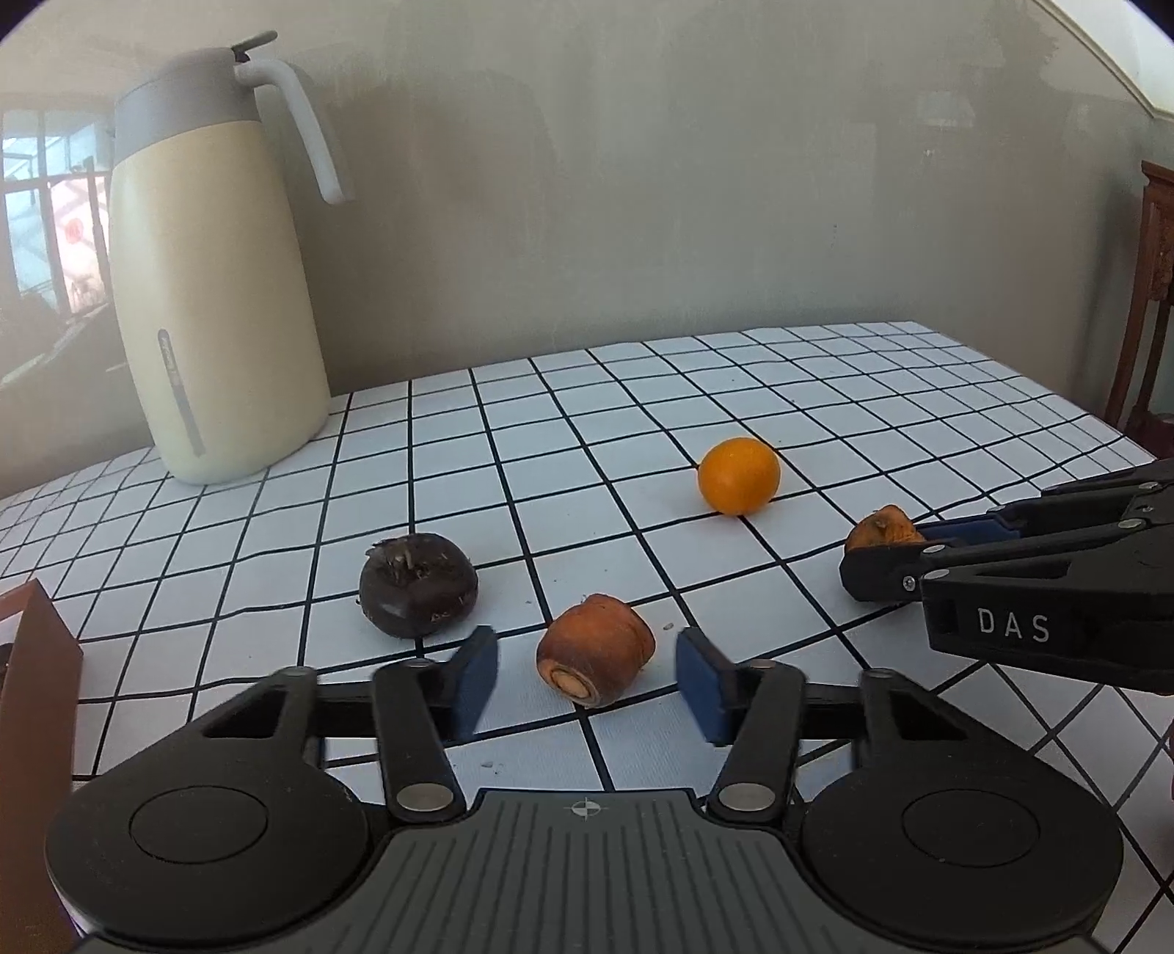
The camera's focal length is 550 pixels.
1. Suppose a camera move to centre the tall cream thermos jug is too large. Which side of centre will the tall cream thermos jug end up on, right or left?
right
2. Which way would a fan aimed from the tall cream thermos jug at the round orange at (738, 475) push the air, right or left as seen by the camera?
right
